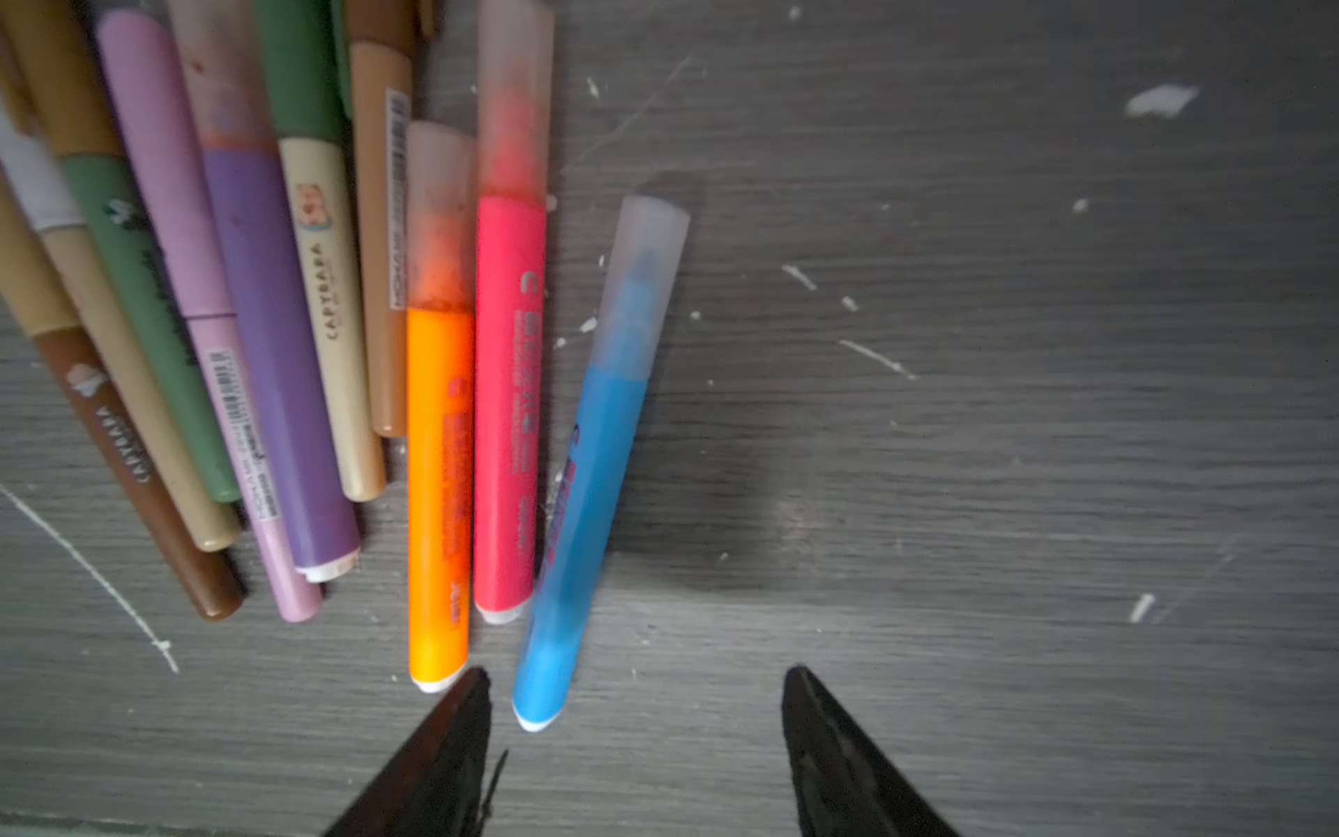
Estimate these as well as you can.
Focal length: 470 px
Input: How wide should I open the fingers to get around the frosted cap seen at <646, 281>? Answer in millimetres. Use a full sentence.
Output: The width of the frosted cap seen at <646, 281> is 15 millimetres.
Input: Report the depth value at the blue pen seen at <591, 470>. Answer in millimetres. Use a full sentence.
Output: The distance between the lens and the blue pen seen at <591, 470> is 111 millimetres.
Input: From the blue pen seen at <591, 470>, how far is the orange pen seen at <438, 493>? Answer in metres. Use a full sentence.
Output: Going straight from the blue pen seen at <591, 470> to the orange pen seen at <438, 493> covers 0.037 metres.
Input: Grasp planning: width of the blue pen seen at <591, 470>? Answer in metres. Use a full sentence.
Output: The width of the blue pen seen at <591, 470> is 0.014 metres.
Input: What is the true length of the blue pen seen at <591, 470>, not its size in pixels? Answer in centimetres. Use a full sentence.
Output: In real life, the blue pen seen at <591, 470> is about 12.9 centimetres long.
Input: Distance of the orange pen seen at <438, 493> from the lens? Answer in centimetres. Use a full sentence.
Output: The distance from the camera to the orange pen seen at <438, 493> is 11.3 centimetres.
